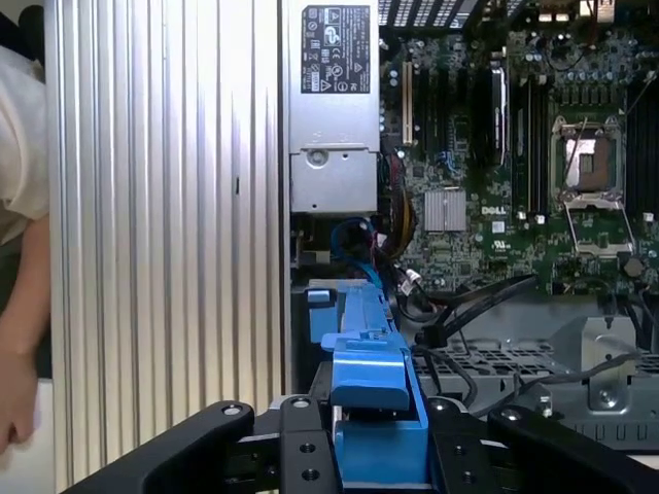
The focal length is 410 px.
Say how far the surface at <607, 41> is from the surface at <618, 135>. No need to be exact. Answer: 4 in
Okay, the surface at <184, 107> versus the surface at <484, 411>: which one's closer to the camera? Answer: The surface at <484, 411>
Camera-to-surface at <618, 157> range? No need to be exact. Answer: 17 in
